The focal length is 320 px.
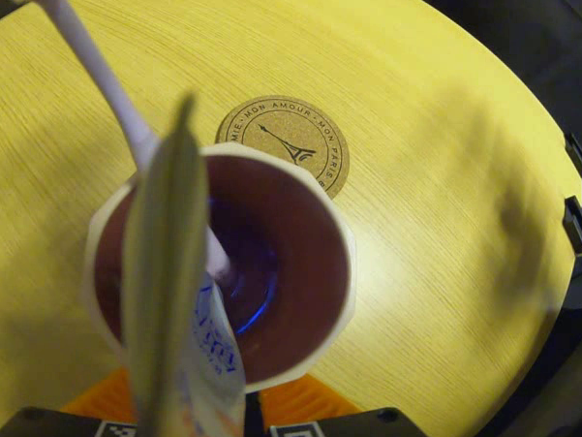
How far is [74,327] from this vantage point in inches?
5.58

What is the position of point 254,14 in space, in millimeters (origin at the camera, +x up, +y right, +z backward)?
(224, -21, -239)

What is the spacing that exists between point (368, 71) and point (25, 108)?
0.298m

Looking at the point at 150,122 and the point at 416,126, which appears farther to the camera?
the point at 416,126

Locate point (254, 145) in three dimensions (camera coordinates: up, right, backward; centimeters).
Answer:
(5.6, -2.4, -20.4)

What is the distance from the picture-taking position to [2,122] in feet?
0.483

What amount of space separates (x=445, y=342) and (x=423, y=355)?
0.025 meters

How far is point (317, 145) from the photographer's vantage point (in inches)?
8.60

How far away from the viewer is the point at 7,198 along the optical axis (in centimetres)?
14.2

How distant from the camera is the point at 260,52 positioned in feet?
0.744

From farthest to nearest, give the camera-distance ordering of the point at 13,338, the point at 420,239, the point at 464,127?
the point at 464,127 > the point at 420,239 > the point at 13,338

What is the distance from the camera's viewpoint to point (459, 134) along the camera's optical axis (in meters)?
0.274

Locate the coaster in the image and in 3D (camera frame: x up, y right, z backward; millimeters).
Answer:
[284,139], at (63, -3, -212)

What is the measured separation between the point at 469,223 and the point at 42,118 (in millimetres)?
364

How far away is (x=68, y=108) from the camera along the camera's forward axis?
0.552ft

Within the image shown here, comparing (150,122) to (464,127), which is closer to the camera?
(150,122)

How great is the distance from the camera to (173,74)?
0.199m

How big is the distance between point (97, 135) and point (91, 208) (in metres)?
0.060
